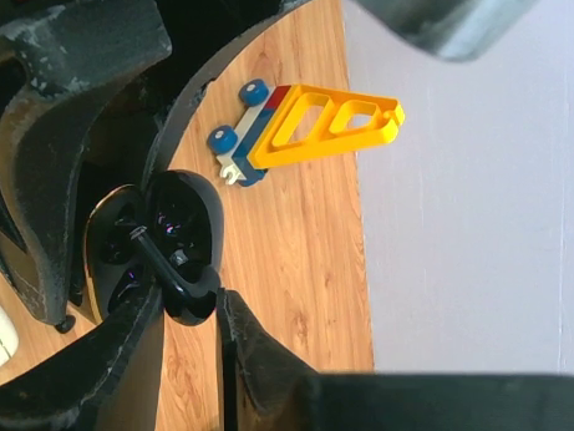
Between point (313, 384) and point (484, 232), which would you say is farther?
point (484, 232)

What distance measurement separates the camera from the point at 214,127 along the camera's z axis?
1.690ft

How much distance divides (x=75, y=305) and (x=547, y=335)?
607 mm

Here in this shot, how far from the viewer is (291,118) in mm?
501

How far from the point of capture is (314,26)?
625mm

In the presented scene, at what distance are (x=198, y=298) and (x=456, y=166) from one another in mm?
548

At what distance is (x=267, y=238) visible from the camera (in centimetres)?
59.1

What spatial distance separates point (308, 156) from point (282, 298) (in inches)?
8.57

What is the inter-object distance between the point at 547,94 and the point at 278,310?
13.82 inches

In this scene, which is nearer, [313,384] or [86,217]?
[313,384]

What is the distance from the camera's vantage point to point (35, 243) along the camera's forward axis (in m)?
0.116

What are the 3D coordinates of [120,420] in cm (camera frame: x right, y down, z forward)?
(-2.5, 3.1, 7.7)

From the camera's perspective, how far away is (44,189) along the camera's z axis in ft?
0.337

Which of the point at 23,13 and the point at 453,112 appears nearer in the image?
the point at 23,13

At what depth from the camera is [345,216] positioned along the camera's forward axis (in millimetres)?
710

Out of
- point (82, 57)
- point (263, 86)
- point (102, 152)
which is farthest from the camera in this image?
point (263, 86)

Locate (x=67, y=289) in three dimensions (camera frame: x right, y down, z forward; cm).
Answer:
(-6.2, 2.1, 14.2)

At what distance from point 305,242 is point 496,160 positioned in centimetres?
22.3

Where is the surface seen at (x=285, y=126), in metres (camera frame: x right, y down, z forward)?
(-0.003, -0.081, 0.495)

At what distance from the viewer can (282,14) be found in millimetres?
101

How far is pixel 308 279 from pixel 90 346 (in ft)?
1.875

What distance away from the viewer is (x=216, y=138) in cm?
49.9

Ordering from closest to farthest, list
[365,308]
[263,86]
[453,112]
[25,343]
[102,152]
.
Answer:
1. [102,152]
2. [25,343]
3. [263,86]
4. [453,112]
5. [365,308]
